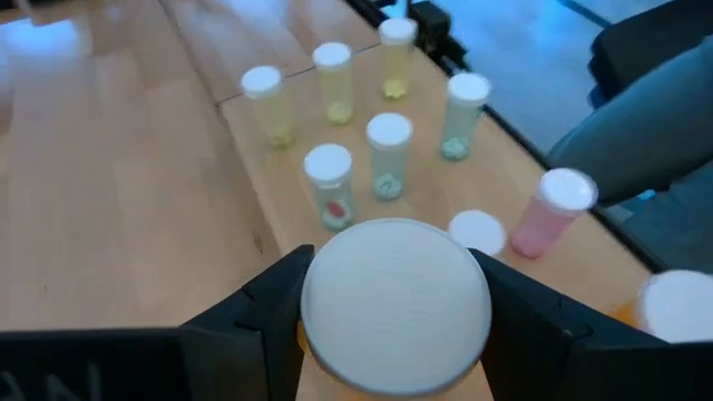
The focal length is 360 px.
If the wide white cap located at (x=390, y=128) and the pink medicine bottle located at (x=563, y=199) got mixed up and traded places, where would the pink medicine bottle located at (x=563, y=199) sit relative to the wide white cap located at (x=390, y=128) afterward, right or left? left
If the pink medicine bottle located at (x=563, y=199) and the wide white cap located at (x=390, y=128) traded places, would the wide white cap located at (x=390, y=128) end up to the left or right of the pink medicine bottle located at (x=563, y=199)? right
